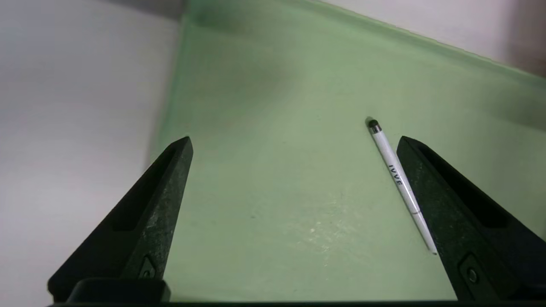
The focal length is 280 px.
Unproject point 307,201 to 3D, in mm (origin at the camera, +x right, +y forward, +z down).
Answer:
(33, 244, 44)

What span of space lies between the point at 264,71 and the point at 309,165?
0.089m

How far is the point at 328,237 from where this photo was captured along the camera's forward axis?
0.817 ft

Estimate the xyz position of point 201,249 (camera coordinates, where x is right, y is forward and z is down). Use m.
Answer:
(-0.060, 0.236, 0.084)

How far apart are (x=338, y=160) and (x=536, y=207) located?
214 millimetres

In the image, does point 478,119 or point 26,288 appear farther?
point 478,119

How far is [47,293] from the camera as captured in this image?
0.225 meters

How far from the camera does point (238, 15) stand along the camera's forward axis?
0.729 feet

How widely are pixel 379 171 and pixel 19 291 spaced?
320 mm

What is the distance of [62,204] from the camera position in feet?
0.726

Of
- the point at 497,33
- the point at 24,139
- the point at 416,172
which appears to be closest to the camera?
the point at 416,172

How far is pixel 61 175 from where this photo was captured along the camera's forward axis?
21.9cm

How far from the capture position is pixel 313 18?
0.230 metres

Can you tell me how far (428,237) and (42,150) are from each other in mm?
342

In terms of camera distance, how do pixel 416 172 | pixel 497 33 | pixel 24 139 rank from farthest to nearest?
pixel 497 33, pixel 24 139, pixel 416 172

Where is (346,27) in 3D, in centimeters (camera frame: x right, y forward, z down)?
(6.5, 23.3, -10.6)

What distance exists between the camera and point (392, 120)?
247 mm

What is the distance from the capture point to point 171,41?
0.722 feet

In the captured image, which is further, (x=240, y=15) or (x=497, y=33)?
(x=497, y=33)

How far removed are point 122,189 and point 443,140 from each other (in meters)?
0.288

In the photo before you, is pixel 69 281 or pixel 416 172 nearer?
pixel 69 281

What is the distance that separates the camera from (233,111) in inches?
9.03

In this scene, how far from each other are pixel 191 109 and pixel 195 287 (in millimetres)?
154
